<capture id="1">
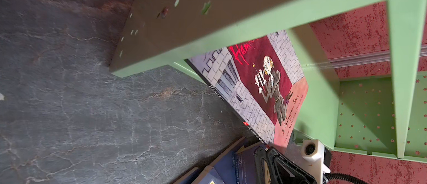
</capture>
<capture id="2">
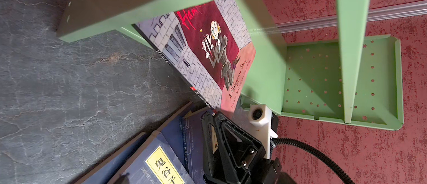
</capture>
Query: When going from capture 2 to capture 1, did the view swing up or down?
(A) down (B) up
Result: B
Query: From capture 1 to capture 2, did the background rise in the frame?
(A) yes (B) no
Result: A
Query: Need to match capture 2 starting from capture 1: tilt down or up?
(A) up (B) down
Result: B
